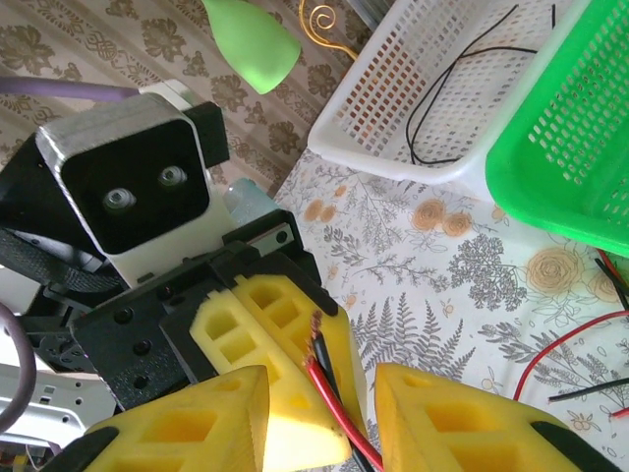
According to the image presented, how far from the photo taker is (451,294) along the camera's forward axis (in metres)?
0.356

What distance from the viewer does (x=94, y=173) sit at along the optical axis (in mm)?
109

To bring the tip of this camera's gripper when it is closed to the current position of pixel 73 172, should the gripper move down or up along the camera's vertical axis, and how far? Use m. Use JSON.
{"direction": "up", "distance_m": 0.053}

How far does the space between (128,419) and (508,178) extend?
0.263 metres

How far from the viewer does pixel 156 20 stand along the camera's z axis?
0.618 m

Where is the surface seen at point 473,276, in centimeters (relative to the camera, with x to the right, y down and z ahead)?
(14.2, 3.7, 34.9)

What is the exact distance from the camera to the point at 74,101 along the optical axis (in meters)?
0.592

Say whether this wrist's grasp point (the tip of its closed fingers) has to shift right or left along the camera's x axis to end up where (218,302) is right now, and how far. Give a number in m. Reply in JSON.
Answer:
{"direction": "left", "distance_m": 0.035}

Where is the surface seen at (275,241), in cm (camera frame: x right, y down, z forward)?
(-1.9, 0.3, 17.9)

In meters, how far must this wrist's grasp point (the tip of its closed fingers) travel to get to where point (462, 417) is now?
0.034

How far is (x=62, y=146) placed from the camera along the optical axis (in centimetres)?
10.5

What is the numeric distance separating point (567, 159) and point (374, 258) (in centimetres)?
21.9

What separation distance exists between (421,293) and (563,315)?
128 millimetres

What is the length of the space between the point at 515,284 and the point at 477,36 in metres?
0.358

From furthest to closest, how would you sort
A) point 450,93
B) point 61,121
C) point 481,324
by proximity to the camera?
point 450,93
point 481,324
point 61,121

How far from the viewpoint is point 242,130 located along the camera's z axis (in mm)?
735

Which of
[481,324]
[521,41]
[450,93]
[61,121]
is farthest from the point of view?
[450,93]

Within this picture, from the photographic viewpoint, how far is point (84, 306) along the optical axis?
22.4 cm

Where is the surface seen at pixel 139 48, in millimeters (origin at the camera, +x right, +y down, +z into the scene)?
(-290, -304, 617)

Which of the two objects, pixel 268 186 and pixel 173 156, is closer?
pixel 173 156

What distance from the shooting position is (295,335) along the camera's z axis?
0.398ft

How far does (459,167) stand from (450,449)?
9.81 inches

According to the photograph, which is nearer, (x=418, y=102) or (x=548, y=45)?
(x=548, y=45)

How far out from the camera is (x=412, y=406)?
0.069 metres

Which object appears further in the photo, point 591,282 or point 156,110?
point 591,282

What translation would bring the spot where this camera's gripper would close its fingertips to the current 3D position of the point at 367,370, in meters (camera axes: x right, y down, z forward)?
(0.049, 0.099, 0.290)

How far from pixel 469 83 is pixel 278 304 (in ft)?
1.469
